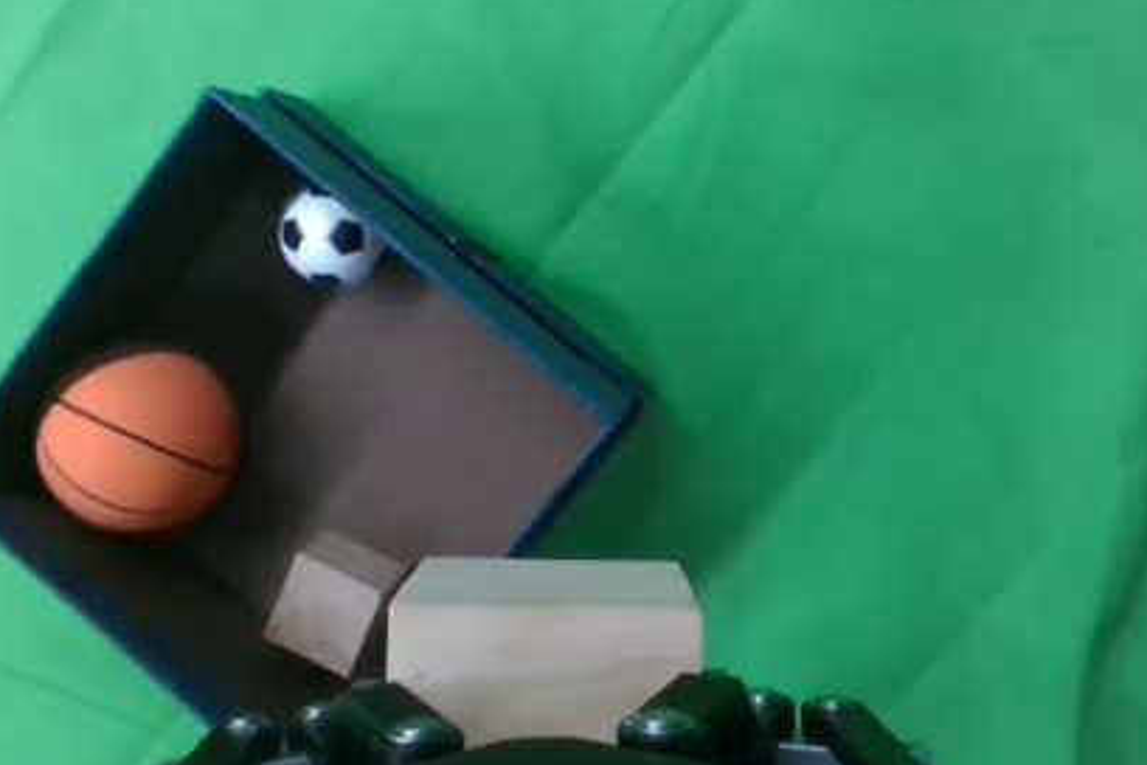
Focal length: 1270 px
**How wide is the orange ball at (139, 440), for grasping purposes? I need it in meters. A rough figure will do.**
About 0.06 m, judging by the image.

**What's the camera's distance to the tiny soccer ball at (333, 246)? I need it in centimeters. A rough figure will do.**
Around 38 cm.

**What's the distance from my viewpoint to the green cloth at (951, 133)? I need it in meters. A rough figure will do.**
Its depth is about 0.39 m.

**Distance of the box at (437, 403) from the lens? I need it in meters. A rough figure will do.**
0.42 m from the camera.

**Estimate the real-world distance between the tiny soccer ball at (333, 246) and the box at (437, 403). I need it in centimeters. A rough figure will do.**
It's about 7 cm.

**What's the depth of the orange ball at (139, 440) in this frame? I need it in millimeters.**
Around 376 mm.

